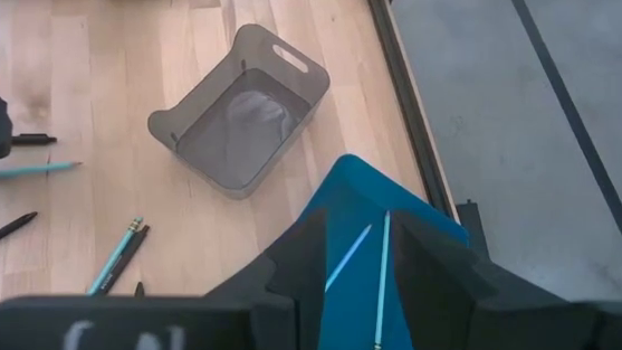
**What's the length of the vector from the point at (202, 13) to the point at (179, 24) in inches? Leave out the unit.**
1.5

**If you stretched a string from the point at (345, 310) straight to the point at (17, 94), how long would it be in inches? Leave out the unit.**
20.1

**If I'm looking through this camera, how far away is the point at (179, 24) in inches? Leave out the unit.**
21.3

